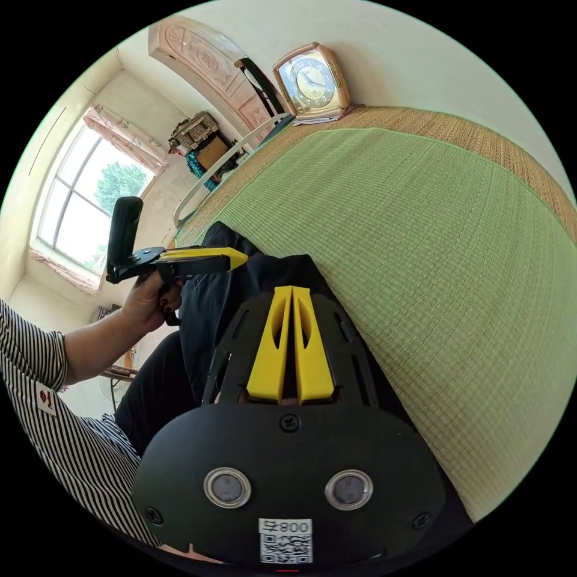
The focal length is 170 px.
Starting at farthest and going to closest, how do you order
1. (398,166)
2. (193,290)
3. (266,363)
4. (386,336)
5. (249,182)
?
(249,182) → (193,290) → (398,166) → (386,336) → (266,363)

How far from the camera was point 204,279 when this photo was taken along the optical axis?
1.090 feet

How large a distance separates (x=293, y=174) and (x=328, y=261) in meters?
0.308

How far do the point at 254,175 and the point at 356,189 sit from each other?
425 millimetres

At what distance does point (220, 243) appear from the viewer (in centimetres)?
36.3

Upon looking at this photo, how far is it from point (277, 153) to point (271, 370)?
710 millimetres

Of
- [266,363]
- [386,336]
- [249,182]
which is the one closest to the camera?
[266,363]

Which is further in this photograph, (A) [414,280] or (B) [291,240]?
(B) [291,240]

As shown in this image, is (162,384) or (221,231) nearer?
(162,384)

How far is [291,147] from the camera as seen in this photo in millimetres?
471

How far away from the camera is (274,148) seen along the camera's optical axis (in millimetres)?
554

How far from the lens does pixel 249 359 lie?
69 mm

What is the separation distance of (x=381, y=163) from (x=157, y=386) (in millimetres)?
658

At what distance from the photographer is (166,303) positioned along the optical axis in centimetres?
19.7

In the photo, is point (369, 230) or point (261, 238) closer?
point (369, 230)

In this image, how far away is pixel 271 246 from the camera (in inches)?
12.03

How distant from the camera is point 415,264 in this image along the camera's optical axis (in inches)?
6.67

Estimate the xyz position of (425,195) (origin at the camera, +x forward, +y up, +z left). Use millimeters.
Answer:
(184, 150, -207)

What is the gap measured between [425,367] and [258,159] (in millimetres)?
827

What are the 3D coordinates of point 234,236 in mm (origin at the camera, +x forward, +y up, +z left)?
(347, 124, 126)

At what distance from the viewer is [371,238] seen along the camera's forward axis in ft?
0.690

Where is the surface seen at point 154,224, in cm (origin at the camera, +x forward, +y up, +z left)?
(213.3, 114.5, 229.6)

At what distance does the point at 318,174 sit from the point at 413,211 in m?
0.231
